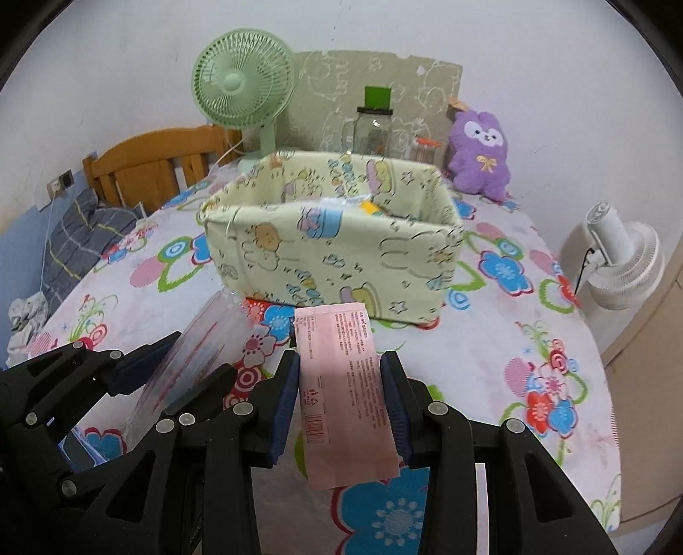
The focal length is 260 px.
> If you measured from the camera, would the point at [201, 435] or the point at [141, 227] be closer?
point at [201, 435]
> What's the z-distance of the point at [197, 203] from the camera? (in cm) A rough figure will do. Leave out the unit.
41
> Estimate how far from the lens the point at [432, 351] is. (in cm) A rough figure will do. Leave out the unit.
20
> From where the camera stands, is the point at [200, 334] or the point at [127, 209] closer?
point at [200, 334]
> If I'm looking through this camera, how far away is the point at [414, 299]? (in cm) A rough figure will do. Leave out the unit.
20
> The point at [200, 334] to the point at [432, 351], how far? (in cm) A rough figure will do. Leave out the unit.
17
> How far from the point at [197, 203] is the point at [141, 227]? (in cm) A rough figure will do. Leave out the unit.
11
